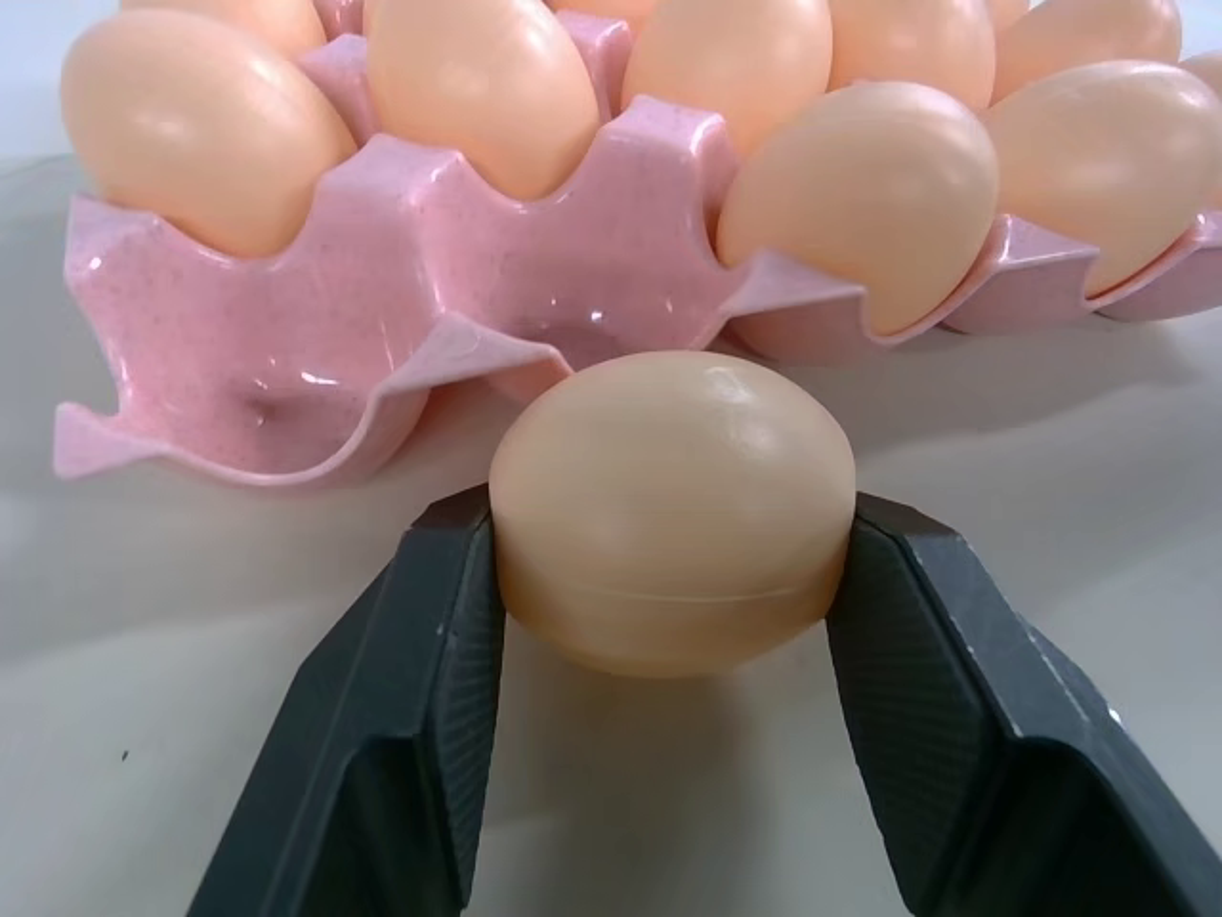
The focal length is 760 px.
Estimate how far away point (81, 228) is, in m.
0.109
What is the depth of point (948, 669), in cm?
6.5
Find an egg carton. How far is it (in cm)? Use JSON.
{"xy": [287, 371], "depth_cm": 12.2}
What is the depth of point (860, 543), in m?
0.085
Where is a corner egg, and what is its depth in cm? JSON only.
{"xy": [875, 190], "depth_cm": 10.3}
